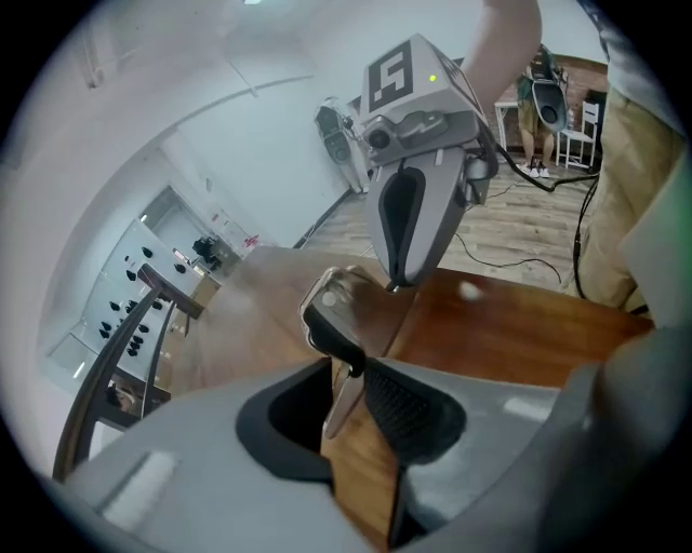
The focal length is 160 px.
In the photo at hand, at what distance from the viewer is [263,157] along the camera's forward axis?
1.571 m

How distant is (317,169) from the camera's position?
2.117 metres

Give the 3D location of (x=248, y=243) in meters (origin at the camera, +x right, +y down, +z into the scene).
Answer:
(-1.359, -0.456, 2.020)

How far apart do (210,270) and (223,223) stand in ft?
6.143

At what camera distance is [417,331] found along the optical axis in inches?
5.66

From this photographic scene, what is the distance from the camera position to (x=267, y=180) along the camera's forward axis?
169.2cm

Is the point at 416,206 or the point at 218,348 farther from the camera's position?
the point at 218,348

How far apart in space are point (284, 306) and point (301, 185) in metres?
2.235

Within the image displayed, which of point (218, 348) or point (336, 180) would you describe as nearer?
point (218, 348)

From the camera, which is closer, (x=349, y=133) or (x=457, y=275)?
(x=457, y=275)

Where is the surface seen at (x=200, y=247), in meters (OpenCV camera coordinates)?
(-3.409, -0.673, 3.018)

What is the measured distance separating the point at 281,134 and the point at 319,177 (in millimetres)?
797

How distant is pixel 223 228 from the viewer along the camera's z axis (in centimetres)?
227.5

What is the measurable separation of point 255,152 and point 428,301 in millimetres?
2312

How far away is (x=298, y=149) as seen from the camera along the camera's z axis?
1.847 m

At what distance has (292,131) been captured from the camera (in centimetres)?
170.4

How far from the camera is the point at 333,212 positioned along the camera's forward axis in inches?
97.58

